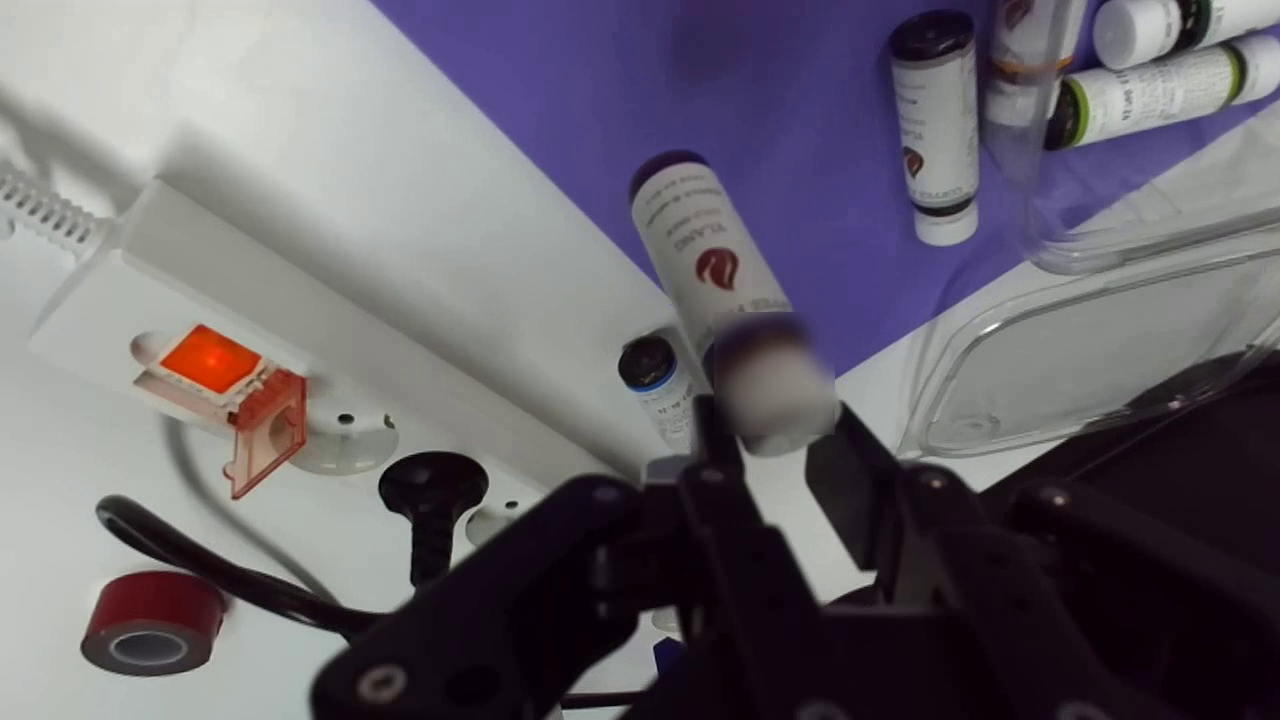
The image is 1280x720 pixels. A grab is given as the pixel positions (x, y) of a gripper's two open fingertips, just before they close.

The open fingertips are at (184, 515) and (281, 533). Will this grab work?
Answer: No

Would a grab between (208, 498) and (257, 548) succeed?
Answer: Yes

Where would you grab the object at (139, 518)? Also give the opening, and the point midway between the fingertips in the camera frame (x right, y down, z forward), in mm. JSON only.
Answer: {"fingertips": [[191, 489], [227, 550]], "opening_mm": 29, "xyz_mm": [-125, 46, 212]}

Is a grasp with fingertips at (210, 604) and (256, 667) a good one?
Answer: No

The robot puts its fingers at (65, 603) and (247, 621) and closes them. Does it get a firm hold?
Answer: Yes

